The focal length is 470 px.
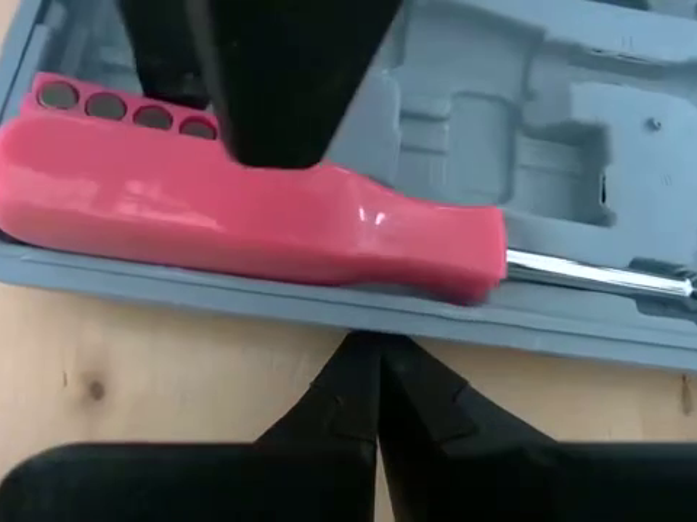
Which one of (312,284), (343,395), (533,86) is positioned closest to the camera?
(343,395)

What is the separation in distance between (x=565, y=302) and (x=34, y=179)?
4.29 inches

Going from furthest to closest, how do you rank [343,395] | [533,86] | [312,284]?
1. [533,86]
2. [312,284]
3. [343,395]

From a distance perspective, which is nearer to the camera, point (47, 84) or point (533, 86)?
point (47, 84)

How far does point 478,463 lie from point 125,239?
2.70 inches

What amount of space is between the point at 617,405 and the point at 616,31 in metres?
0.102

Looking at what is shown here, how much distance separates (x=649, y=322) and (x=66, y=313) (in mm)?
132

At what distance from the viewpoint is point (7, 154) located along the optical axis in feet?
0.259

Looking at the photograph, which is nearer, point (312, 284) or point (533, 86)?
point (312, 284)

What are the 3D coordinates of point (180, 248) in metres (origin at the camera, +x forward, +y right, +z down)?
(0.086, -0.031, -0.002)

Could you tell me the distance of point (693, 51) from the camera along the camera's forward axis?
135 millimetres

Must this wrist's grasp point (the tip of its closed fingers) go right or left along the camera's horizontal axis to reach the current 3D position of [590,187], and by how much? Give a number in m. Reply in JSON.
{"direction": "right", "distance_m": 0.055}

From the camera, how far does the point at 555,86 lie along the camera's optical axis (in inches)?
5.13

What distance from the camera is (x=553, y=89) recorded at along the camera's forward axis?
13.0 centimetres

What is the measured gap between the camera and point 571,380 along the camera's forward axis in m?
0.117

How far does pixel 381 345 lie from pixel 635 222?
74mm

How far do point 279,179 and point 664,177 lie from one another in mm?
99

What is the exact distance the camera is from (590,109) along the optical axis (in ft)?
0.413

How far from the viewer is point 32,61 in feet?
0.310

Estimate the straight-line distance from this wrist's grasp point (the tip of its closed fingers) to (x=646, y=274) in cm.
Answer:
6.5

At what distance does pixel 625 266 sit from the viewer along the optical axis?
0.113m

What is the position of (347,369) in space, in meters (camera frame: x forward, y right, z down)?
(0.079, 0.000, 0.018)

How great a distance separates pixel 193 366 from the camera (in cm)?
10.6

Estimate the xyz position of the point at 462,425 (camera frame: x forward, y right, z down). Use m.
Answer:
(0.062, 0.015, 0.022)

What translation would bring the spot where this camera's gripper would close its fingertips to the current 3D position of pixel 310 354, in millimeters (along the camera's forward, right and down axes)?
(0, -17, 2)

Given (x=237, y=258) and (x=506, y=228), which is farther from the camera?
(x=506, y=228)

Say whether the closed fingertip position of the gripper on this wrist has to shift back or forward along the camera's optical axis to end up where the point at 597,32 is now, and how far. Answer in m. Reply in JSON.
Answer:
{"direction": "forward", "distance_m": 0.023}
